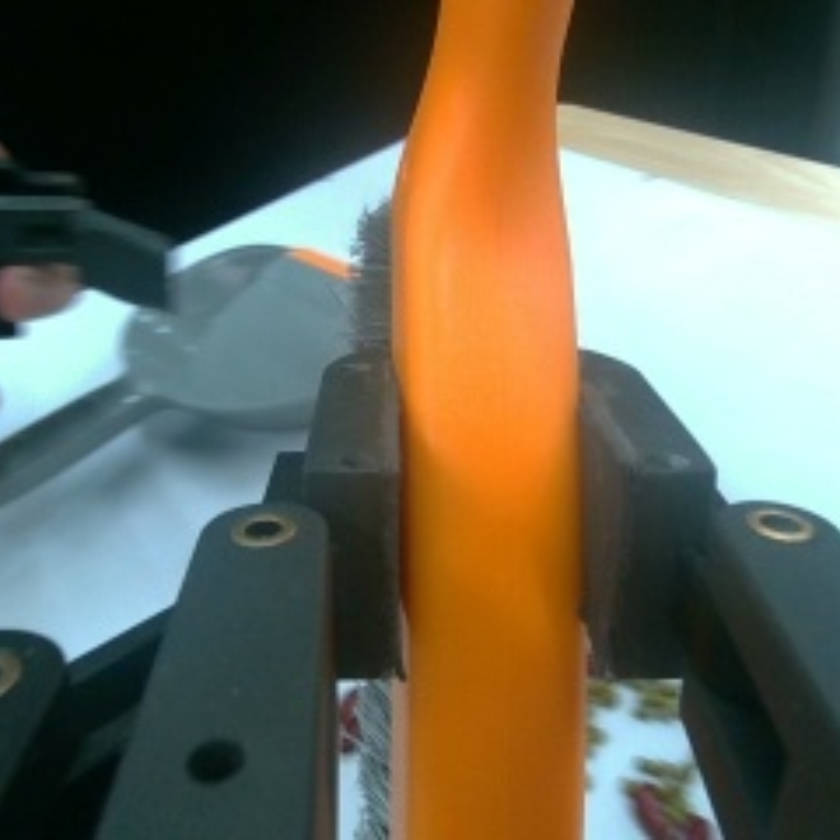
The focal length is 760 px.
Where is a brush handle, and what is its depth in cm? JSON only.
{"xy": [491, 351], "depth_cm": 8.4}
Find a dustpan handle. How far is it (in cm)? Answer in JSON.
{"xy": [15, 460], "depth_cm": 31.4}
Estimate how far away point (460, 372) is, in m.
0.084
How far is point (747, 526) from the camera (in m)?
0.072
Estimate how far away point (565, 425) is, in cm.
8.8
